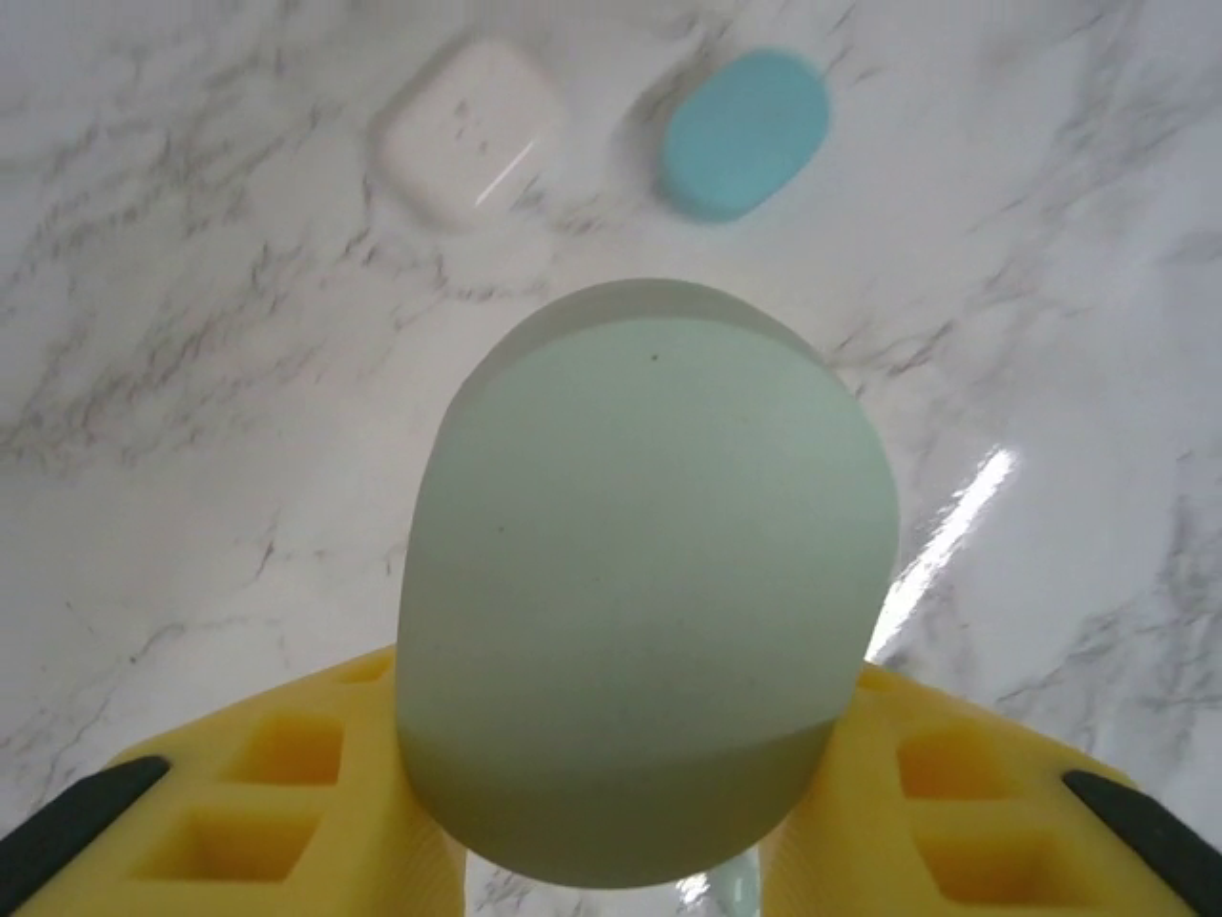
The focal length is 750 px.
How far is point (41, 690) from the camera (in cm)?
23.5
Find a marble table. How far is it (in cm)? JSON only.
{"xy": [193, 480], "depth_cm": 24.1}
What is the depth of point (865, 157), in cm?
26.4
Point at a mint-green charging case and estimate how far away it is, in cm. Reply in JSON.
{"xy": [650, 575], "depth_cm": 6.2}
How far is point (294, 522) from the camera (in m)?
0.24
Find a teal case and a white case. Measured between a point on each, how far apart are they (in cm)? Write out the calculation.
Teal case: at (745, 130), depth ≈ 23.4 cm
White case: at (468, 130), depth ≈ 23.0 cm
Difference across the image ≈ 8.7 cm
Depth difference = 23.4 − 23.0 = 0.4 cm
Distance = √(difference across the image² + depth difference²) = √(8.7² + 0.4²) = 8.7 cm
